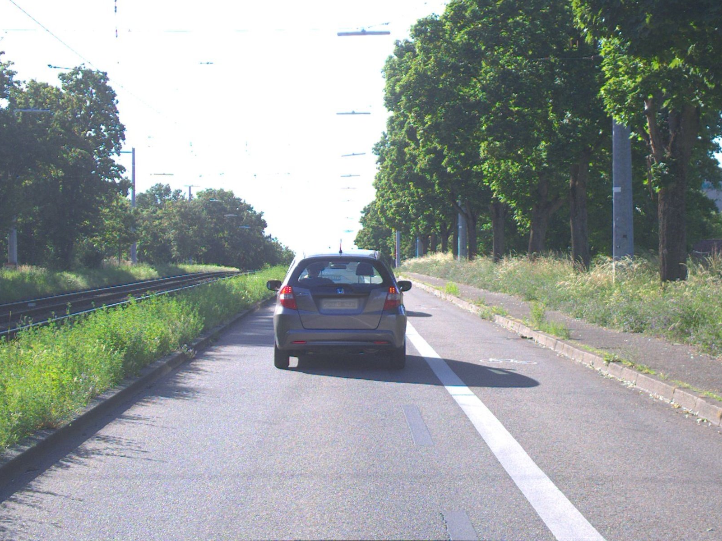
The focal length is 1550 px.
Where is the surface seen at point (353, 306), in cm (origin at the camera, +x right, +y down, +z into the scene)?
(-9, 43, 1833)

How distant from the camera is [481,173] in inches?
2518

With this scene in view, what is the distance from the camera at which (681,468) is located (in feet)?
36.6

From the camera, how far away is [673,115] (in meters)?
31.3

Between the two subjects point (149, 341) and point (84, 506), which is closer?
point (84, 506)

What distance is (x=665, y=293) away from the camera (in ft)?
96.8

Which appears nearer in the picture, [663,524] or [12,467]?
[663,524]

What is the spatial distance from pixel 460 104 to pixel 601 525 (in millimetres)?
34325

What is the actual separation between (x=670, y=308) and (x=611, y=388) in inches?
314

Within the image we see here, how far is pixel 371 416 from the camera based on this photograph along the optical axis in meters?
13.9

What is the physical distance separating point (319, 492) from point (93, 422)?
3.48 meters

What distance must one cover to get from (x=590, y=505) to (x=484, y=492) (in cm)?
71

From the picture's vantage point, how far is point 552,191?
2144 inches

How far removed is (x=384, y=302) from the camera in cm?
1845

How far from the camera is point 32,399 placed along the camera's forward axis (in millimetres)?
11487

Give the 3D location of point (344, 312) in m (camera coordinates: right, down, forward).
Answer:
(-0.20, 0.49, 18.40)

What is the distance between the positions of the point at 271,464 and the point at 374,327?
751 centimetres

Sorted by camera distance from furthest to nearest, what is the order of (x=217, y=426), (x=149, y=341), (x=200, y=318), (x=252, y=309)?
(x=252, y=309) → (x=200, y=318) → (x=149, y=341) → (x=217, y=426)

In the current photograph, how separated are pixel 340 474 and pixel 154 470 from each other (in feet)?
4.24

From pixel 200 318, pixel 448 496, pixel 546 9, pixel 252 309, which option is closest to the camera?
pixel 448 496

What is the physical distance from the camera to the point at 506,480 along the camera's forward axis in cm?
1032

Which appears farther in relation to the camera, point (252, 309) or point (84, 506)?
point (252, 309)

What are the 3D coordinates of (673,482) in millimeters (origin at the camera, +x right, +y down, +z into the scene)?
(2098, 1419, 10404)
